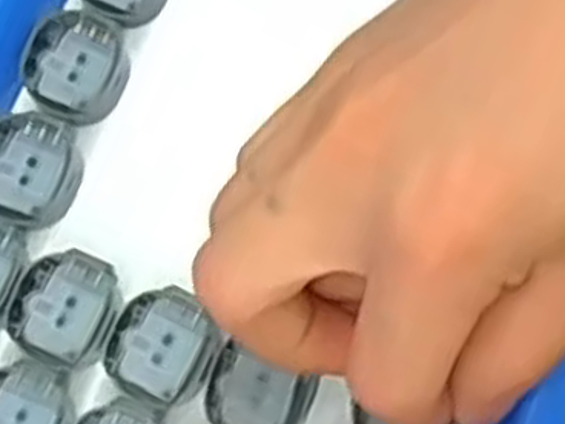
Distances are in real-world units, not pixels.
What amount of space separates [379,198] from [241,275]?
0.039 m

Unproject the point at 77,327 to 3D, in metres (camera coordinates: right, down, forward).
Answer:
(-0.051, 0.029, 0.275)

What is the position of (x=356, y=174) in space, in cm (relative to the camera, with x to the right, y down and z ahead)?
(1.4, -0.7, 20.8)

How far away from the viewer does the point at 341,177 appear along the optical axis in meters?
0.210

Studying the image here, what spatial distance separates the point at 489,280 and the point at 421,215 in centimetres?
1.8

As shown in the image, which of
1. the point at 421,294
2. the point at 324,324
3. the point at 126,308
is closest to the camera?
the point at 421,294

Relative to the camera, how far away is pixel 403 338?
21.1 centimetres

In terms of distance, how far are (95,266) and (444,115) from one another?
11.3 centimetres

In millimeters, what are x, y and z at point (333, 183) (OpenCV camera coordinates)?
(10, -6, 211)

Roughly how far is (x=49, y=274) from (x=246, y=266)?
73 millimetres

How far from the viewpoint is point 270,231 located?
0.221 metres

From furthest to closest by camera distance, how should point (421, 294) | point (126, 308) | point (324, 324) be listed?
point (126, 308), point (324, 324), point (421, 294)

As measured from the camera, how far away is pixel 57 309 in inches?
10.87

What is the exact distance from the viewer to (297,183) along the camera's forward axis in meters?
0.216

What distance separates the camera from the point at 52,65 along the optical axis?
291 millimetres

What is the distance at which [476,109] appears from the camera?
0.198m

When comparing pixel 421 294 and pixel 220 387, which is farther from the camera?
pixel 220 387

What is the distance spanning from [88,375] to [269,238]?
7.5cm

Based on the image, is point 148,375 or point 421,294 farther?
point 148,375

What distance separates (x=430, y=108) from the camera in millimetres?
202

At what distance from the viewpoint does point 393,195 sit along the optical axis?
0.201 meters

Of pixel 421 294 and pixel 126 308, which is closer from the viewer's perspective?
pixel 421 294
